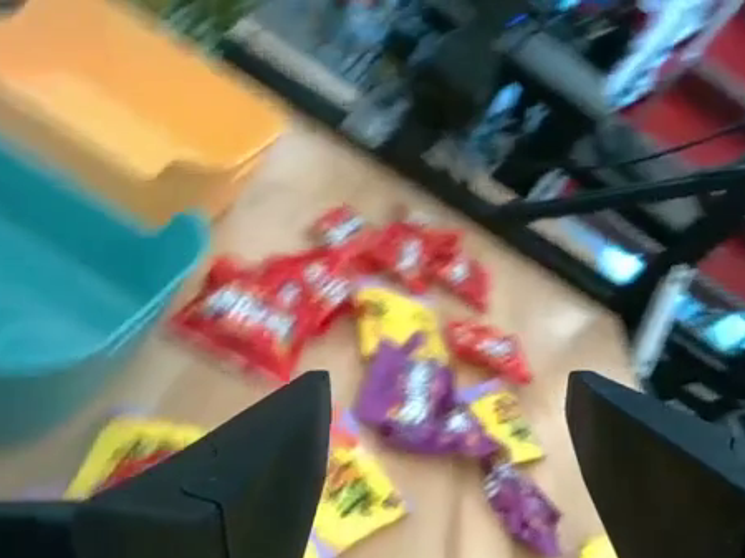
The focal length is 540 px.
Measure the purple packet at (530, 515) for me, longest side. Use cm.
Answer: approx. 6.7 cm
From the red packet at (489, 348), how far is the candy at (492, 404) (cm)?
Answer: approx. 7.2 cm
